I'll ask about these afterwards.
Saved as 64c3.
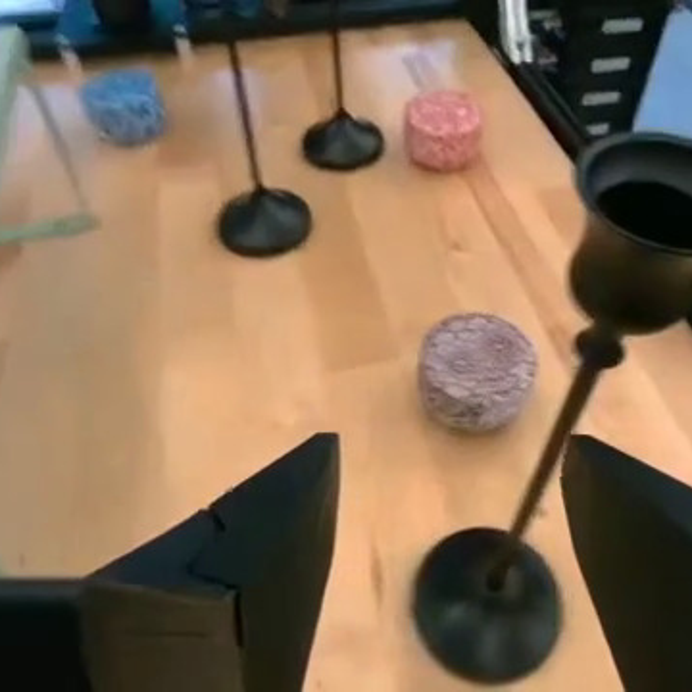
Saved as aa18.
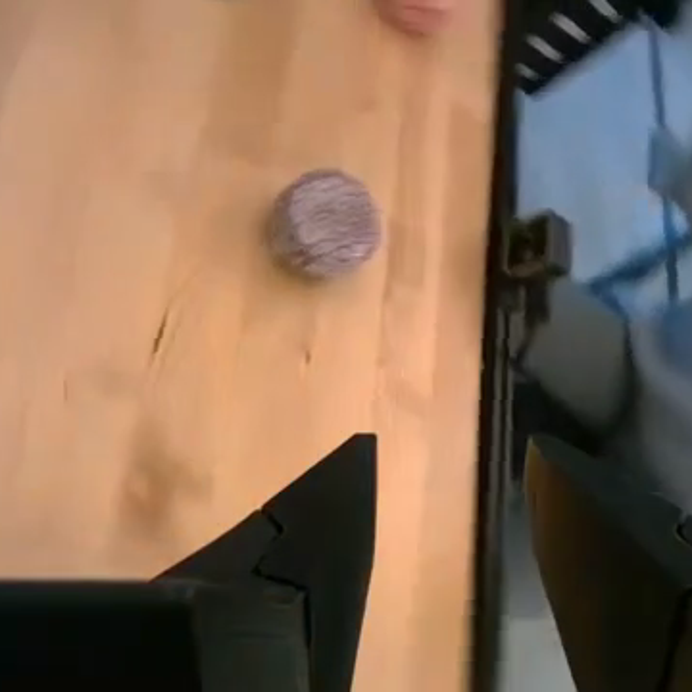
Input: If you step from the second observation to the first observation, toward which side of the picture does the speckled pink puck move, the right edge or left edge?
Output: right edge
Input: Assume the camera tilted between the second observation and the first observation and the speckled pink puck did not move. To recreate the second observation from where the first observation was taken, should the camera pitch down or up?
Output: down
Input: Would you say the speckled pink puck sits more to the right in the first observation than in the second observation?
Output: yes
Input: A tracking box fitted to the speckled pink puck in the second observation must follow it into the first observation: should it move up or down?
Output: down
